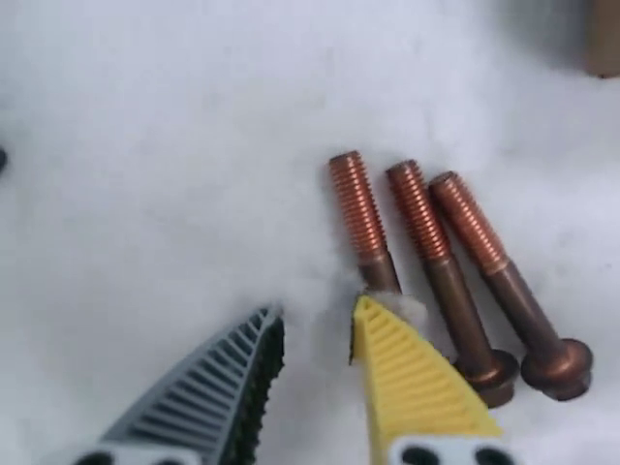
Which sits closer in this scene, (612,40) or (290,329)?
(612,40)

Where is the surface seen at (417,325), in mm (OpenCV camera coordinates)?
(31, 27, 128)

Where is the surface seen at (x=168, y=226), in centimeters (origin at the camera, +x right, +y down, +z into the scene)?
(-4.1, -0.2, 12.6)

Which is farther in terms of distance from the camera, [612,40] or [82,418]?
[82,418]

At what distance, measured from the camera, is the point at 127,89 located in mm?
117

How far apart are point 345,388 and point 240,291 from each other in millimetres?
47

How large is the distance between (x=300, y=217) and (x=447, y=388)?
0.061 metres

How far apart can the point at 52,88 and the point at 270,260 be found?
0.245 ft

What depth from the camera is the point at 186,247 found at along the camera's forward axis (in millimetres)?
128

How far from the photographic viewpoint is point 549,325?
0.417ft

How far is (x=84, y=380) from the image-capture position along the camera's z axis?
0.447 ft

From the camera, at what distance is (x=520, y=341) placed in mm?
137

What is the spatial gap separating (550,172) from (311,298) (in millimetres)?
79

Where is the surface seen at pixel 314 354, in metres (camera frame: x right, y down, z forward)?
(0.001, 0.038, 0.137)

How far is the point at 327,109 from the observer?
121 mm

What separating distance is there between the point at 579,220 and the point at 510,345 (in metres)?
0.043

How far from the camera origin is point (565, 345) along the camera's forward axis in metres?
0.128

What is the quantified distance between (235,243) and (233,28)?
2.30 inches

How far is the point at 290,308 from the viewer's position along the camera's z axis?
134 millimetres

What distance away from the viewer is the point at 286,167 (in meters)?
0.123

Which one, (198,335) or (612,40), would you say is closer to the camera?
(612,40)
